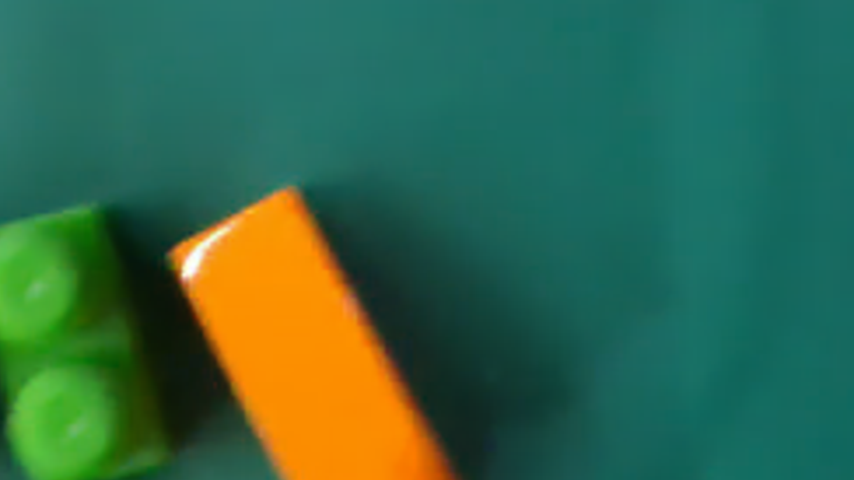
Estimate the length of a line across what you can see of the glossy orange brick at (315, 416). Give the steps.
Actual size ~ 3.3 cm
Opposite edges: (264, 445), (396, 371)
Size in the image = sqrt((396 - 264)**2 + (445 - 371)**2) = 151 px
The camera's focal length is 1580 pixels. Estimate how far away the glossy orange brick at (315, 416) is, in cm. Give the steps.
Depth = focal length * actual size / size in the image = 1580 * 3.3 / 151 = 34.5 cm
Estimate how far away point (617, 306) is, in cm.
38.5
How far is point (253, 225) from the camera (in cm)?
36.0
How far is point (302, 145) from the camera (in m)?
0.380
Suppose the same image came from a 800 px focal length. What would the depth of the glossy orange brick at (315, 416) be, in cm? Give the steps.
Depth = focal length * actual size / size in the image = 800 * 3.3 / 151 = 17.5 cm
